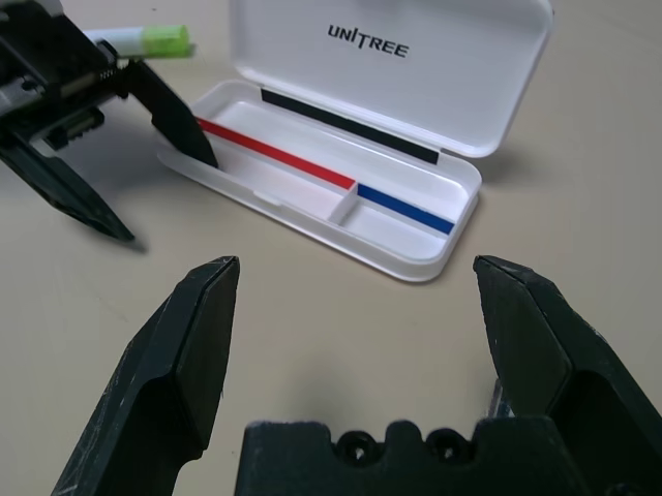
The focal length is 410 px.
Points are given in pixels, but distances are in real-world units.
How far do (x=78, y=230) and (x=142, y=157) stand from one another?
0.216 ft

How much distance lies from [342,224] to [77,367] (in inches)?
5.80

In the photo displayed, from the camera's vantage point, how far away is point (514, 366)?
9.5 cm

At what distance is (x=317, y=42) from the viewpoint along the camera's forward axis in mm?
264

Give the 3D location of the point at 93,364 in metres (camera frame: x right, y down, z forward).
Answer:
(-0.103, 0.052, 0.180)

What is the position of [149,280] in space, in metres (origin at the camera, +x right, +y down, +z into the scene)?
(-0.089, 0.017, 0.206)

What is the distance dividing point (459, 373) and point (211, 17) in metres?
0.39

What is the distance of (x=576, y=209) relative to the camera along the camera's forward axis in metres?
0.23

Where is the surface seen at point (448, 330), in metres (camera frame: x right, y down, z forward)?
(0.057, 0.038, 0.187)

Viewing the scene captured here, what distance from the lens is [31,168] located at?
198 millimetres

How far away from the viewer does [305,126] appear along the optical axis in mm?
285

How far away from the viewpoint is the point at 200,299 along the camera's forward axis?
0.310ft

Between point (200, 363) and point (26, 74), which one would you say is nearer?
point (200, 363)

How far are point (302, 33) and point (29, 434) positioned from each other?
26.0 centimetres

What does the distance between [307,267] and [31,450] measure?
0.14m

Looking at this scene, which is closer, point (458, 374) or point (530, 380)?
point (530, 380)

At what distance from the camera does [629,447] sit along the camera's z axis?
0.07 metres

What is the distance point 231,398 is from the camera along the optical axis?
170 mm

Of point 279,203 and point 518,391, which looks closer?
point 518,391

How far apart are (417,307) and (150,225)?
152 mm

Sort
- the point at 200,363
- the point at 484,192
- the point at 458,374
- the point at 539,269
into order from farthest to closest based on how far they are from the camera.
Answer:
the point at 484,192 → the point at 539,269 → the point at 458,374 → the point at 200,363

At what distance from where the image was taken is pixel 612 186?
0.773ft

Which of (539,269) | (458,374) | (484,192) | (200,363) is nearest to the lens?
(200,363)
